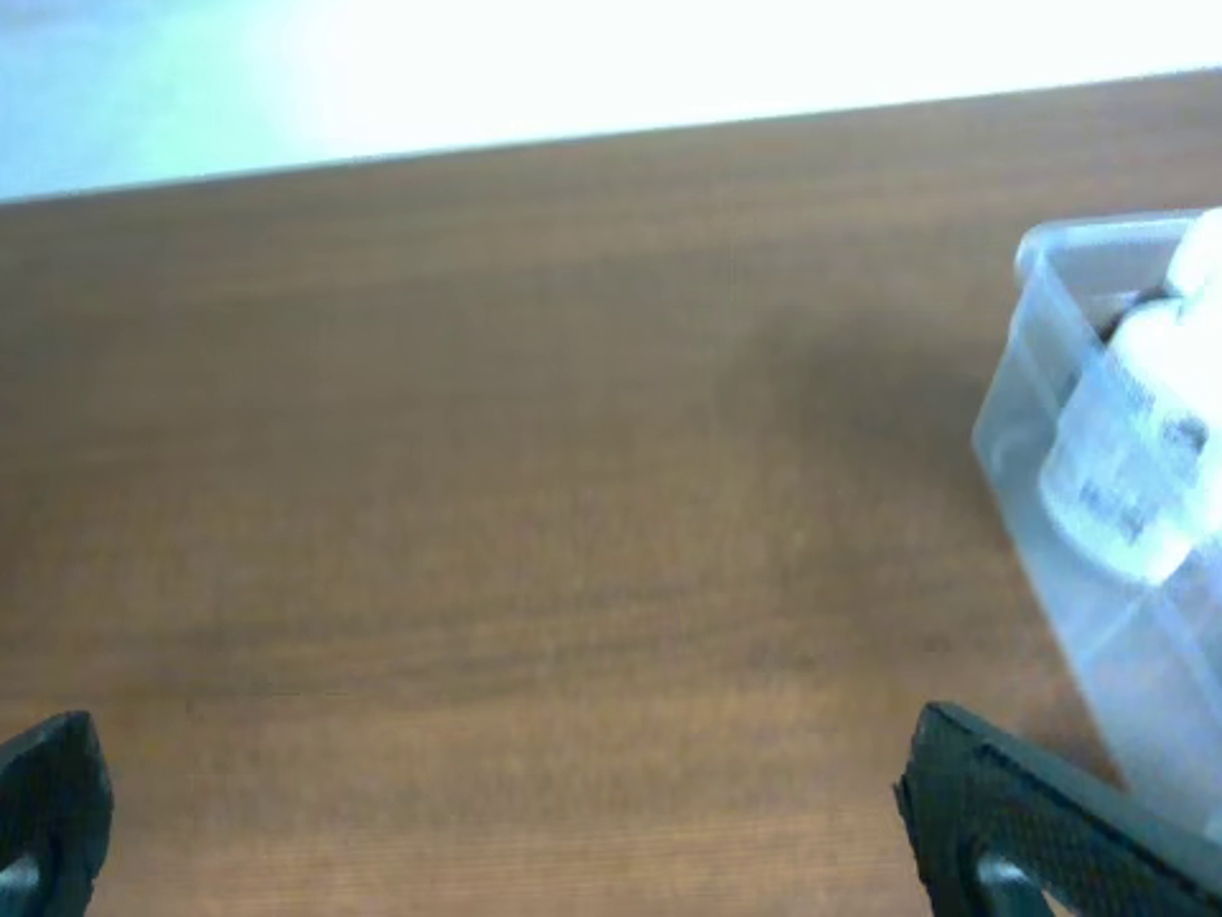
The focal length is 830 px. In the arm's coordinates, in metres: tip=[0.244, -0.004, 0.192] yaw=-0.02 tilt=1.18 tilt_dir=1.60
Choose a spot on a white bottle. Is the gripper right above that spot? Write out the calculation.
White bottle: at (1182, 416)
Spot straight below the gripper: below the picture
Offset right in the picture ≈ 0.207 m
Offset up in the picture ≈ 0.151 m
Picture right, in the arm's axes = (cos(yaw), sin(yaw)) = (cos(-0.02), sin(-0.02)) = (1.000, -0.020)
Picture up, in the arm's axes = (-sin(yaw), cos(yaw)) = (0.020, 1.000)
Move = offset right · picture right + offset up · picture up = 0.207 · (1.000, -0.020) + 0.151 · (0.020, 1.000) = (0.210, 0.147) m
New position = tip + move = (0.244, -0.004) + (0.210, 0.147) = (0.454, 0.143) m
Distance to move = √(0.210² + 0.147²) = 0.256 m
Lined up (within 0.02 m)? 0.256 ≥ 0.02, so no
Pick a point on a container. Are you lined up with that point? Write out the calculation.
Container: at (1192, 650)
Spot straight below the gripper: below the picture
Offset right in the picture ≈ 0.190 m
Offset up in the picture ≈ 0.083 m
Picture right, in the arm's axes = (cos(yaw), sin(yaw)) = (cos(-0.02), sin(-0.02)) = (1.000, -0.020)
Picture up, in the arm's axes = (-sin(yaw), cos(yaw)) = (0.020, 1.000)
Move = offset right · picture right + offset up · picture up = 0.190 · (1.000, -0.020) + 0.083 · (0.020, 1.000) = (0.192, 0.079) m
New position = tip + move = (0.244, -0.004) + (0.192, 0.079) = (0.436, 0.075) m
Distance to move = √(0.192² + 0.079²) = 0.208 m
Lined up (within 0.02 m)? 0.208 ≥ 0.02, so no
